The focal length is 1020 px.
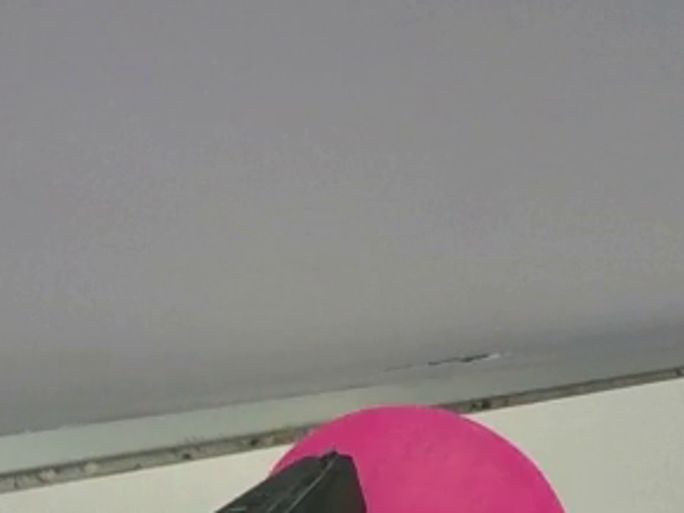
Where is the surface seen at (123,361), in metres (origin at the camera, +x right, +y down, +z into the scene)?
(-0.109, 0.055, 0.559)

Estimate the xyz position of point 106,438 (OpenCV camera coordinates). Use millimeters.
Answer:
(-126, 101, 592)

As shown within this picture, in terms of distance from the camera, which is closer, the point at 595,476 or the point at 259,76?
the point at 259,76

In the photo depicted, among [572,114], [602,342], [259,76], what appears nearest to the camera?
[259,76]

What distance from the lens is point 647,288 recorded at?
0.713 meters

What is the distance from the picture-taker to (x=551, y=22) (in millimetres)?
409

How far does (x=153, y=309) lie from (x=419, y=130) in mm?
161

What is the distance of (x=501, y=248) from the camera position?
22.87 inches

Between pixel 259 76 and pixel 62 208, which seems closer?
pixel 259 76

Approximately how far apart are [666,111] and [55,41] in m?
0.288

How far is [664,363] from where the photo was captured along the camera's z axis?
83.2 cm

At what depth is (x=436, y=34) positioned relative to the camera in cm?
39.6

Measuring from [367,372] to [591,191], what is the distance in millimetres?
208

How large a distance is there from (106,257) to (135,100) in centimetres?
10.4

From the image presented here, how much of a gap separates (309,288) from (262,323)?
3.6 cm

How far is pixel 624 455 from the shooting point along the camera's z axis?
73.6cm

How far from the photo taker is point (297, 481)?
0.128m

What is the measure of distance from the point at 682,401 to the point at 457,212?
0.371 meters

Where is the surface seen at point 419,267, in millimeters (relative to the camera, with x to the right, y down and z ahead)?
(44, 6, 571)

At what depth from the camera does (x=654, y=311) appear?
76.0cm

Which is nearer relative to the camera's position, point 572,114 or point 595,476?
point 572,114

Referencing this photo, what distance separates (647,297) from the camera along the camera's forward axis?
72.6 cm

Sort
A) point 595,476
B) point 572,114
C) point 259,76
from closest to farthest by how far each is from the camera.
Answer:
point 259,76 < point 572,114 < point 595,476
